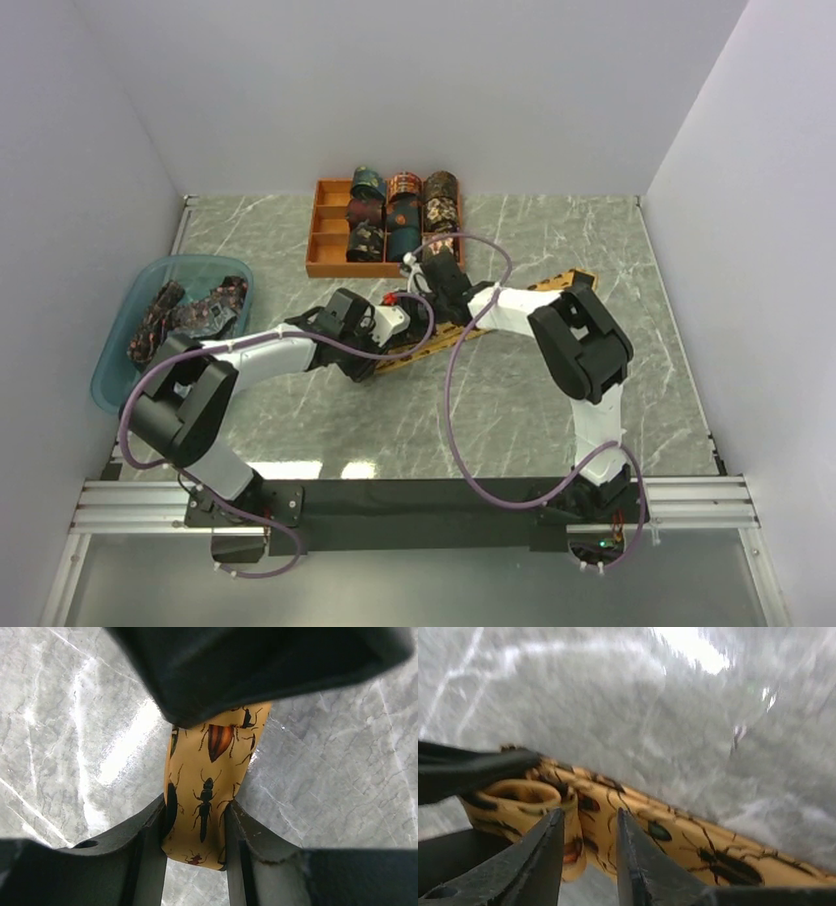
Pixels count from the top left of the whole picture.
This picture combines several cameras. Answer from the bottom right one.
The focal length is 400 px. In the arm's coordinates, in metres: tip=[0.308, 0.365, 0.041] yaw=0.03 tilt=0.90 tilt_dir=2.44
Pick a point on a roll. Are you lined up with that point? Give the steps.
Roll: pixel (514, 800)
Going straight down, the gripper lands at: (614, 807)
Offset right in the picture ~ -0.044 m
Offset up in the picture ~ -0.004 m
Picture right, in the arm's axes = (cos(yaw), sin(yaw)) = (cos(0.03), sin(0.03)) = (1.000, 0.030)
Picture up, in the arm's axes = (-sin(yaw), cos(yaw)) = (-0.030, 1.000)
Move = offset right * picture right + offset up * picture up = -0.044 * (1.000, 0.030) + (-0.004) * (-0.030, 1.000) = (-0.044, -0.005) m
New position = tip + move = (0.308, 0.365) + (-0.044, -0.005) = (0.264, 0.360) m
Length of the move = sqrt((-0.044)**2 + (-0.005)**2) = 0.044 m
Lined up (within 0.02 m)? 0.044 >= 0.02, so no
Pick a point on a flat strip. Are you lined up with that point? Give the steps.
Flat strip: pixel (717, 858)
Going straight down, the gripper lands at: (614, 807)
Offset right in the picture ~ 0.045 m
Offset up in the picture ~ -0.005 m
Picture right, in the arm's axes = (cos(yaw), sin(yaw)) = (cos(0.03), sin(0.03)) = (1.000, 0.030)
Picture up, in the arm's axes = (-sin(yaw), cos(yaw)) = (-0.030, 1.000)
Move = offset right * picture right + offset up * picture up = 0.045 * (1.000, 0.030) + (-0.005) * (-0.030, 1.000) = (0.045, -0.004) m
New position = tip + move = (0.308, 0.365) + (0.045, -0.004) = (0.353, 0.361) m
Length of the move = sqrt(0.045**2 + (-0.004)**2) = 0.045 m
Lined up (within 0.02 m)? 0.045 >= 0.02, so no
